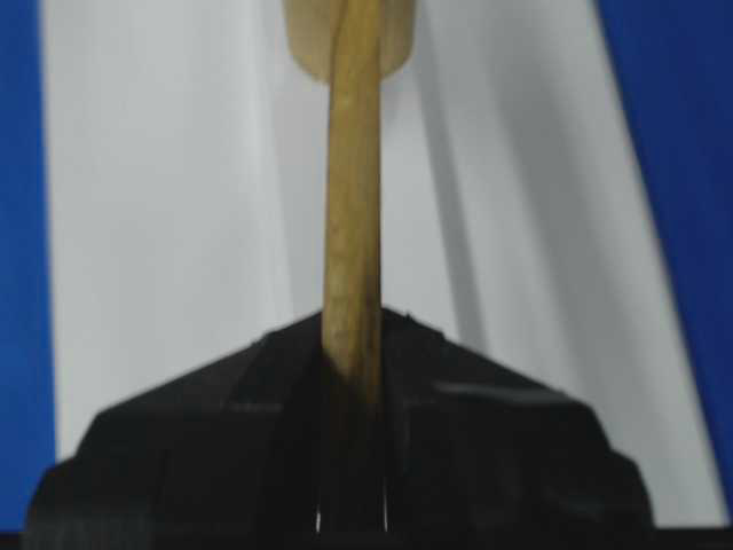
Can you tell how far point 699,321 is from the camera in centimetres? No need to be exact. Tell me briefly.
Roughly 28 centimetres from the viewpoint.

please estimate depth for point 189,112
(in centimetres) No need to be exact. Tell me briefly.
30 centimetres from the camera.

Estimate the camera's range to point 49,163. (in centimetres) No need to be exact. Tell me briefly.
Close to 29 centimetres.

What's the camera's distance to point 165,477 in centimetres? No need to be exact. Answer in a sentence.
The depth is 6 centimetres.

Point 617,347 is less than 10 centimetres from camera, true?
No.

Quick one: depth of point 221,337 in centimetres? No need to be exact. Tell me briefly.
27 centimetres from the camera.

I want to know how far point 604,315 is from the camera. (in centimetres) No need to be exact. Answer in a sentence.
The camera is 28 centimetres from point 604,315.

